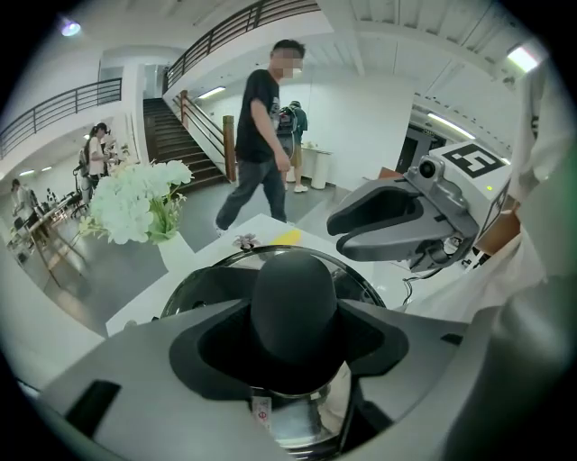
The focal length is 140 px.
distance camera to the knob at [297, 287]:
100mm.
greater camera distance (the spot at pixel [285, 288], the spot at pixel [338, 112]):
The spot at pixel [338, 112].
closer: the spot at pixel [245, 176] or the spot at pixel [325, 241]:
The spot at pixel [325, 241].
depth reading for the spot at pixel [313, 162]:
2715mm.
